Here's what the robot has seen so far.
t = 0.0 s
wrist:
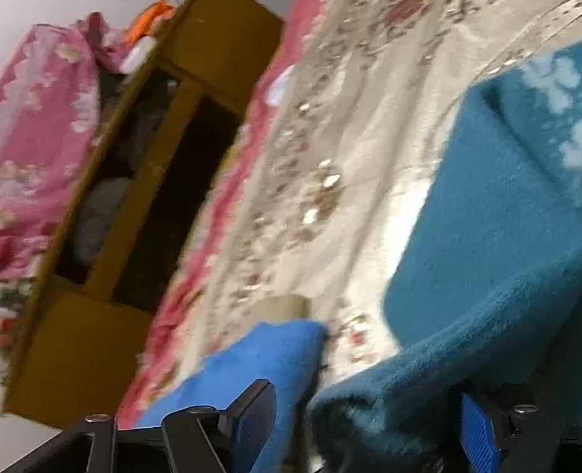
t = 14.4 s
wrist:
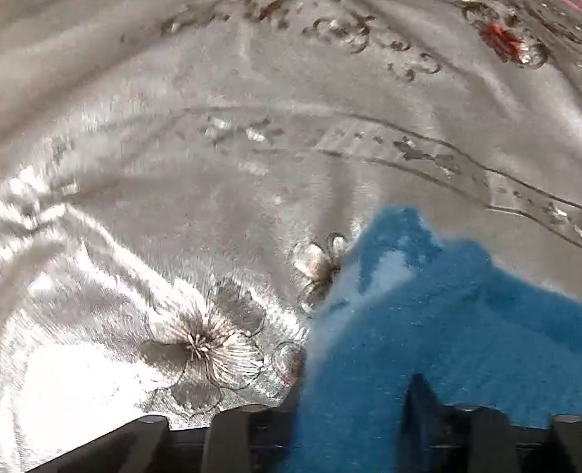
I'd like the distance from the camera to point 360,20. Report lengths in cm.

30.2 cm.

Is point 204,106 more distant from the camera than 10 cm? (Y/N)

Y.

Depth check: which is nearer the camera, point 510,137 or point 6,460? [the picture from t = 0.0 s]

Point 510,137.

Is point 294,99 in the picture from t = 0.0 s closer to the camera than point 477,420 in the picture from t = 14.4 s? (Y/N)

N.

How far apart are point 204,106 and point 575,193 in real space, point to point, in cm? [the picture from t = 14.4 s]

23.4 cm.

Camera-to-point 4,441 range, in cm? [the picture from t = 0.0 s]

128.3 cm.

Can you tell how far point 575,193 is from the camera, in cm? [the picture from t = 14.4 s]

26.6 cm.

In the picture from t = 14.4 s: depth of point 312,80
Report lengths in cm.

26.3 cm.

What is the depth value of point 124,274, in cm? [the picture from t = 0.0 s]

115.0 cm.

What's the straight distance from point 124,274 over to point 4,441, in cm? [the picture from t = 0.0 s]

82.7 cm.

